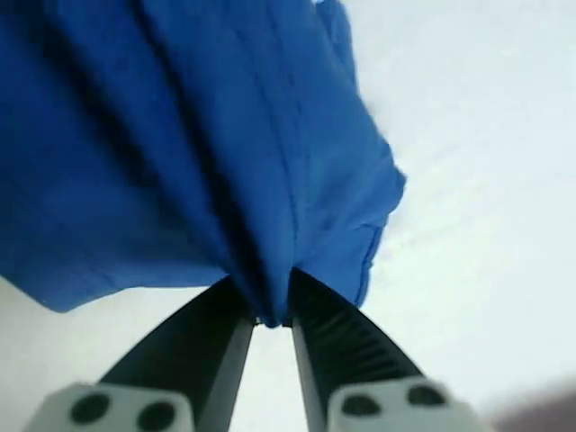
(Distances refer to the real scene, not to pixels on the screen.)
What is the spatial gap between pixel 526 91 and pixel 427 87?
43mm

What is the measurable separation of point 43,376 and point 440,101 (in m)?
0.188

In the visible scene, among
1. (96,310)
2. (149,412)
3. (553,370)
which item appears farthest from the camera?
(553,370)

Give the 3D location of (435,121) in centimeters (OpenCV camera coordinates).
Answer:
(6.0, -3.5, 16.2)

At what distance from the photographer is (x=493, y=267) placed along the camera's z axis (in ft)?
0.591

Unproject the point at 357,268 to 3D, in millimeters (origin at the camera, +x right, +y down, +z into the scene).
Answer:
(30, 23, 163)

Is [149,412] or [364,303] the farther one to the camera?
[364,303]

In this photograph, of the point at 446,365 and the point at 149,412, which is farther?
the point at 446,365

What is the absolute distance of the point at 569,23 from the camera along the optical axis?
0.534 ft

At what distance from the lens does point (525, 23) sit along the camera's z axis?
16.0 centimetres

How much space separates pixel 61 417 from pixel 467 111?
6.45 inches

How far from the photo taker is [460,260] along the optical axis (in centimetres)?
17.7

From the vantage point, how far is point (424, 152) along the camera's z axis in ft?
0.539

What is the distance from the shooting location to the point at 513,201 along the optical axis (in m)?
0.175

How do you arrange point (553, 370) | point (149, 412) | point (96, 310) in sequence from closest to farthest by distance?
1. point (149, 412)
2. point (96, 310)
3. point (553, 370)

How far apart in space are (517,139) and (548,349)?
0.103 metres

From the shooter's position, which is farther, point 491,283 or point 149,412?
point 491,283

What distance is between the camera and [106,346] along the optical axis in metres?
0.160

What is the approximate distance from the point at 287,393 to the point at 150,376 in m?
0.108

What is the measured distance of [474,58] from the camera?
16.0 cm

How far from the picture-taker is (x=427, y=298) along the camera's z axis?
0.178 metres

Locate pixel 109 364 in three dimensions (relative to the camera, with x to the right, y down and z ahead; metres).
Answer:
(-0.069, 0.061, 0.162)
